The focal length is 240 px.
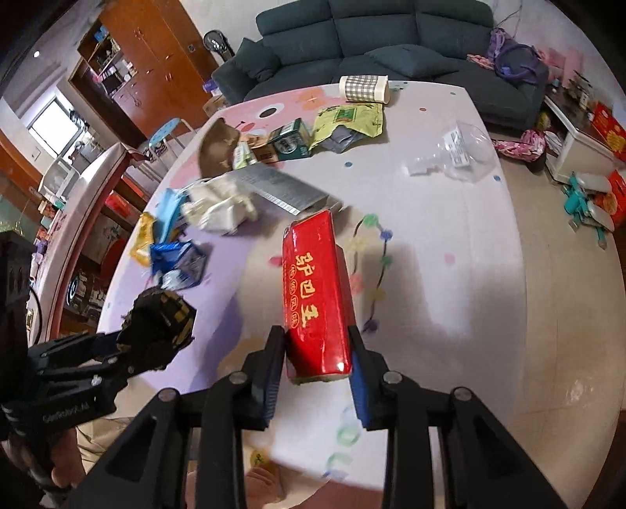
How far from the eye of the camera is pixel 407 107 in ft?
1.07

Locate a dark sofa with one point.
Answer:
[391,39]

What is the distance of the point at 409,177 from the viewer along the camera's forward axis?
0.26 metres

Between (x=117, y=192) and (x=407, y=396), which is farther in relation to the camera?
(x=117, y=192)

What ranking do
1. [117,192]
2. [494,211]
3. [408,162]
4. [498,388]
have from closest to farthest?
[498,388] < [494,211] < [408,162] < [117,192]

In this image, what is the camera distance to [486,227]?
0.688ft

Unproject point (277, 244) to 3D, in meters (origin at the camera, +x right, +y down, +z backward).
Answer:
(-0.042, -0.029, -0.272)

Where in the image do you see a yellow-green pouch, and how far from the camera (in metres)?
[348, 119], 0.296 metres

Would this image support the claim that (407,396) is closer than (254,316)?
Yes

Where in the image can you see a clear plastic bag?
(454, 153)

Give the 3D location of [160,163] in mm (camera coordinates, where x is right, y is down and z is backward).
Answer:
(-1612, -1108, -1964)

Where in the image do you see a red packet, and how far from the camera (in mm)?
[317, 297], 110 mm

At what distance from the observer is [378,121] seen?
0.993 ft

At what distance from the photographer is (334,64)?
1.15 m

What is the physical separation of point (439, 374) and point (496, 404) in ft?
0.23

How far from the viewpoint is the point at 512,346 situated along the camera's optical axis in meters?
0.16

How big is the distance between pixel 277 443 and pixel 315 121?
1.434 feet

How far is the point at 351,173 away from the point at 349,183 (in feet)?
0.06

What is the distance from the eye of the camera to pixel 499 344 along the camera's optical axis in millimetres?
163

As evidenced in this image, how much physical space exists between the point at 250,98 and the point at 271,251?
4.680 feet

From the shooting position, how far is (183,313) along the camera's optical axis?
0.15 meters

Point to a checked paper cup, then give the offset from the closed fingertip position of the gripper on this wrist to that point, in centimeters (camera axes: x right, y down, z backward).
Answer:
(363, 88), offset (8.5, -34.7, -19.1)
